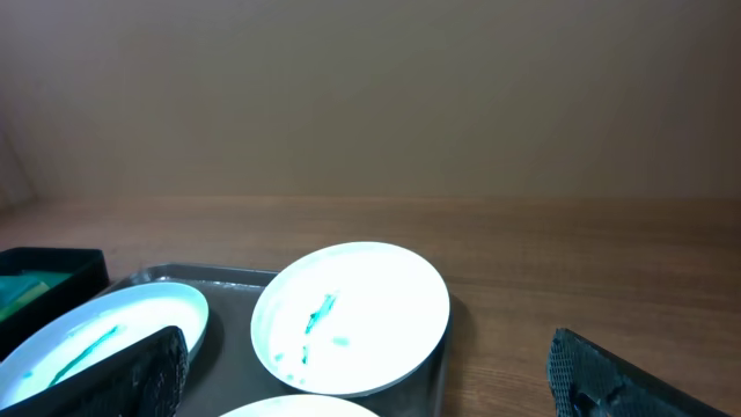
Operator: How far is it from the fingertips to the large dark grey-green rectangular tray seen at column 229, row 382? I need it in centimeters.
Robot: Approx. 27.9 centimeters
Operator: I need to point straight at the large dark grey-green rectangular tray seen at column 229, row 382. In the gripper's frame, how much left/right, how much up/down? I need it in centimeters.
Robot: Left: 11.9 centimeters, down: 19.8 centimeters
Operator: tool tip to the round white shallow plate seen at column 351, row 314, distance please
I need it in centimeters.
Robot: Approx. 28.0 centimeters
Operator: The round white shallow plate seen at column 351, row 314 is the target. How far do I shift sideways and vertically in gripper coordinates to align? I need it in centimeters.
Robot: Left: 1.7 centimeters, down: 17.6 centimeters
